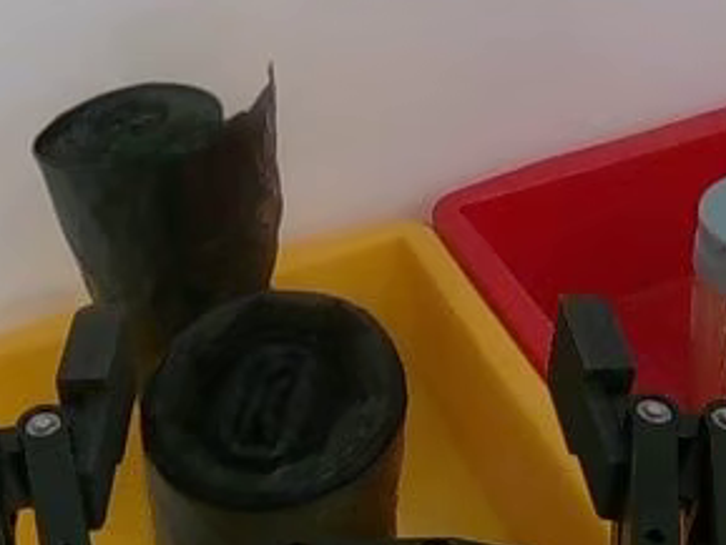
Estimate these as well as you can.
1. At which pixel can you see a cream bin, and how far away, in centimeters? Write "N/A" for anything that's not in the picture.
N/A
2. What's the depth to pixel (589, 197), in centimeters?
39.3 cm.
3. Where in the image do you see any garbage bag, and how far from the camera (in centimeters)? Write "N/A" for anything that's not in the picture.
(267, 413), 15.6 cm
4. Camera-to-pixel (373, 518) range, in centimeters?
15.6 cm.
